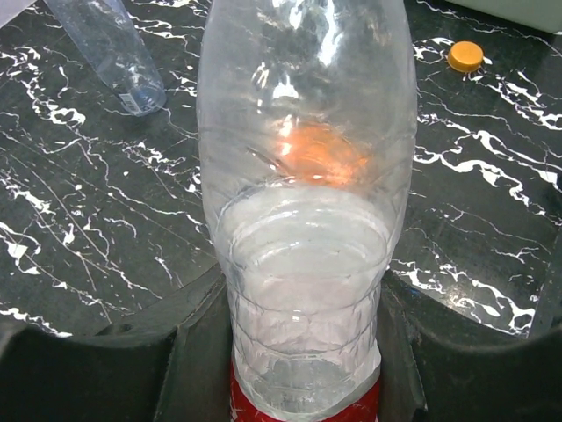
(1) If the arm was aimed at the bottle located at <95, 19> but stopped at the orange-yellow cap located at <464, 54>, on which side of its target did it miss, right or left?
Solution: right
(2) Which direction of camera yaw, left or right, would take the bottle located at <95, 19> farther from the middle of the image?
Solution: right
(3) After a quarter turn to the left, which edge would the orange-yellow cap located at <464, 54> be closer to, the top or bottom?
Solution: top
